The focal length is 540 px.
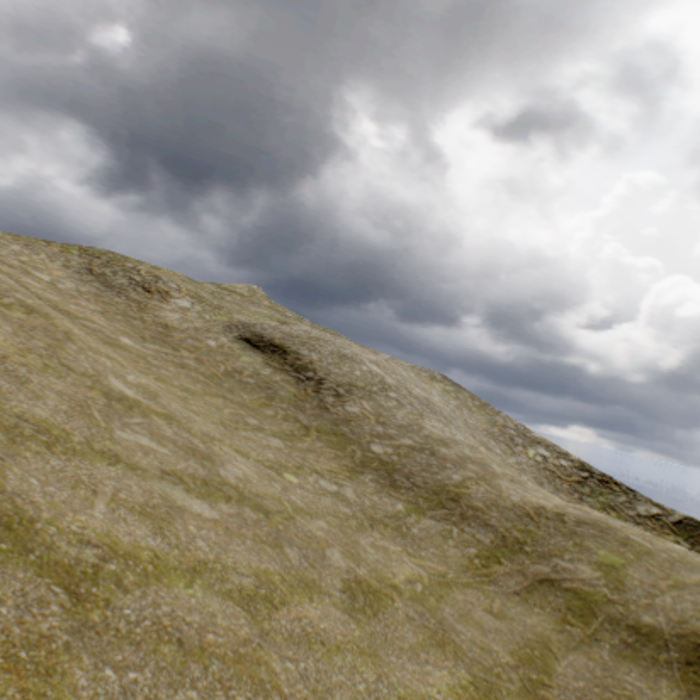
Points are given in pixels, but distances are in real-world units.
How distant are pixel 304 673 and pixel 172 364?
18418mm

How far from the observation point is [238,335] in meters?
34.6

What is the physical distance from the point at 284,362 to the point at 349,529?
1634 centimetres

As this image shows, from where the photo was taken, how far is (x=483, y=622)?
46.9 ft

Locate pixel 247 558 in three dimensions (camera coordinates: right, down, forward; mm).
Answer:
(-1950, 3963, 10953)

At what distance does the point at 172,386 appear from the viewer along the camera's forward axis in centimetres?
2160

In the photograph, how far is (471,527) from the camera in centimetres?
1955

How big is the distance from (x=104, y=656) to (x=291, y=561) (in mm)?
5958

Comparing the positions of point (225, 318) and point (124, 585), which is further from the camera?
point (225, 318)

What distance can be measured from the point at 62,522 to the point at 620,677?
13.1m

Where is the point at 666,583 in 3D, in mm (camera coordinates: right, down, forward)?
(10031, 7310, 17569)

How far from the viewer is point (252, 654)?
8184 mm

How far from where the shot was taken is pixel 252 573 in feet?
34.3

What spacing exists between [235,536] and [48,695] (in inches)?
236

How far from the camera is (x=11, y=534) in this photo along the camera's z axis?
23.0ft

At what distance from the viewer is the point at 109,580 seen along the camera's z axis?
7.56 meters

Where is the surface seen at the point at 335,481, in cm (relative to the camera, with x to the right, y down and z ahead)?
(-47, 468, 2012)

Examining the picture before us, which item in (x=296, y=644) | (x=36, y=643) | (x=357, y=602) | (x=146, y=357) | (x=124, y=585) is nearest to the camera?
(x=36, y=643)

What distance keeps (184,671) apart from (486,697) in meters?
6.97

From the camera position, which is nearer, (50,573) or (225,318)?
(50,573)

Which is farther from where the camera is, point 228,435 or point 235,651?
point 228,435

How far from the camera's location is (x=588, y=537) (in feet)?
65.0

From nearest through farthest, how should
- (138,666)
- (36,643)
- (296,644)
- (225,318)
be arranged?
1. (36,643)
2. (138,666)
3. (296,644)
4. (225,318)
